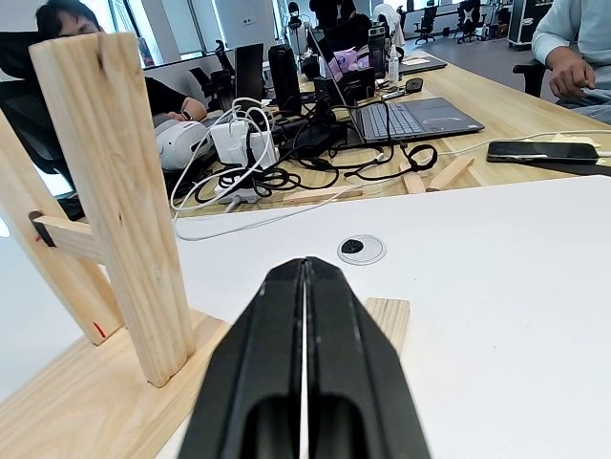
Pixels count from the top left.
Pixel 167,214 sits 193 millimeters from the camera.
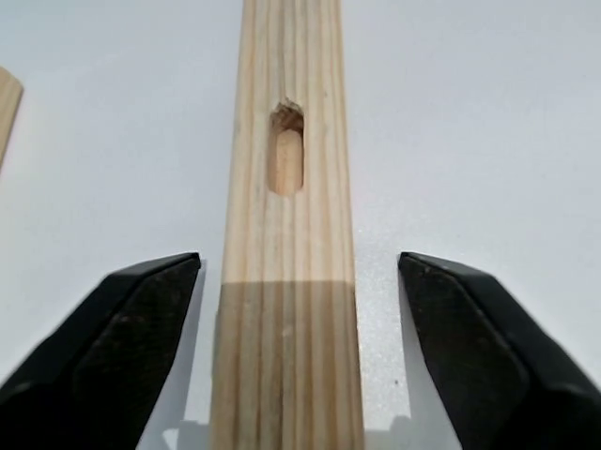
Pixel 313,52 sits 109 millimeters from the camera.
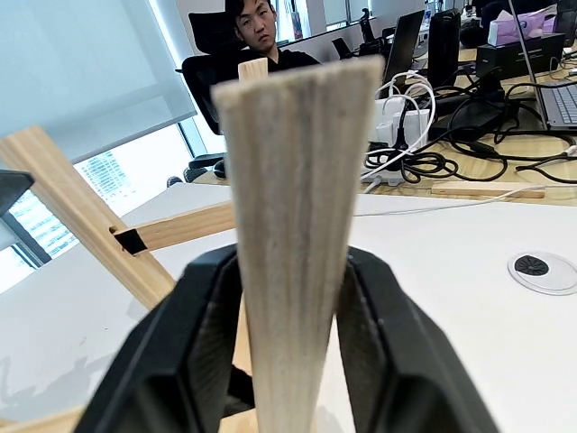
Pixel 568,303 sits 233 millimeters from the camera.
